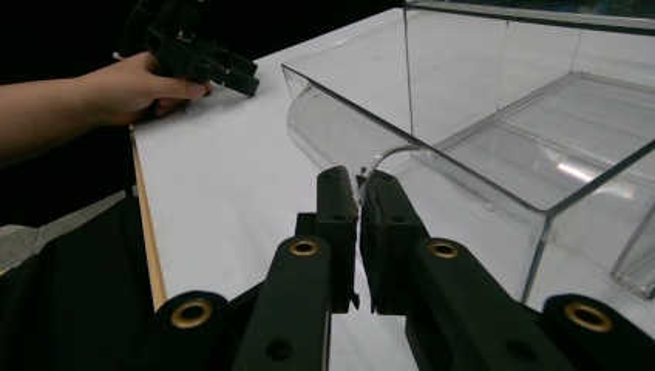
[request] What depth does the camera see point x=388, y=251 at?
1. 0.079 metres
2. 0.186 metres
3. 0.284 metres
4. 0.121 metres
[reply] 1
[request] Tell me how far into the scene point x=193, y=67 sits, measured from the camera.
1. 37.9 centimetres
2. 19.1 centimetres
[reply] 1
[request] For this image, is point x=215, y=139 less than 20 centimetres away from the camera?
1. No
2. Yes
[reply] 1
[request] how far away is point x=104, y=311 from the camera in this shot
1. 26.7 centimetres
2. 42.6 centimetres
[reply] 1
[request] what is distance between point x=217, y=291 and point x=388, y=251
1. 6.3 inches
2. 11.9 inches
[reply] 1
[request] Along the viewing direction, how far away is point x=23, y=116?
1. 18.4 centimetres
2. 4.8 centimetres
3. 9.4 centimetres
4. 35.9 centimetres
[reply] 4
